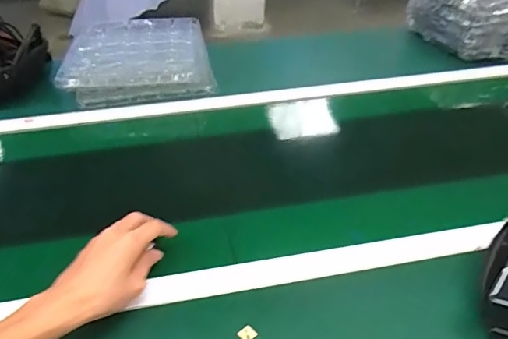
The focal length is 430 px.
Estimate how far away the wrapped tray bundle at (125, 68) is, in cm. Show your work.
Edge pixels: (52, 81), (210, 63)
Physical span ≈ 34.3 cm
Span in the image = √((210 − 52)² + (81 − 63)²) = 159 px
Distance from the camera = focal length × physical span / span in the image = 430 × 34.3 / 159 = 92.8 cm
